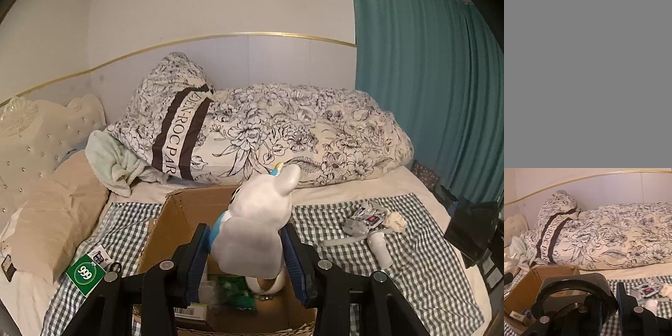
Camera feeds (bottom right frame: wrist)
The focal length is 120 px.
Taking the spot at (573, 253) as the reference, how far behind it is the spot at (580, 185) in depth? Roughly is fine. approximately 0.60 metres
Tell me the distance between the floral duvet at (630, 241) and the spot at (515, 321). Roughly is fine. approximately 0.61 metres
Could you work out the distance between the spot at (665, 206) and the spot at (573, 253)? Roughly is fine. approximately 0.70 metres
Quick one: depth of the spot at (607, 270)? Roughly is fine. approximately 0.64 metres
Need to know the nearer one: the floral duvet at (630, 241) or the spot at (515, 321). the spot at (515, 321)
